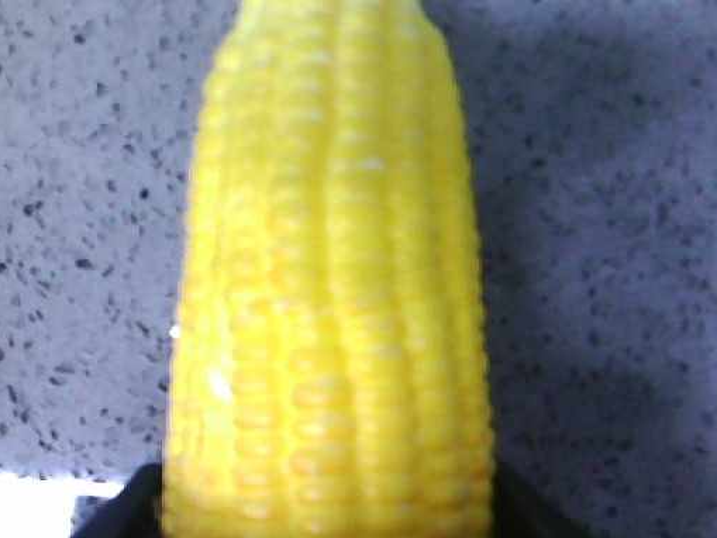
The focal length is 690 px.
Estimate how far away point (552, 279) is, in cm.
13.0
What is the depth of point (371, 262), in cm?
8.5
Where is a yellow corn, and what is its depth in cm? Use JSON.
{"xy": [328, 458], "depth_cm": 8.0}
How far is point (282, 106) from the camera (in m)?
0.089
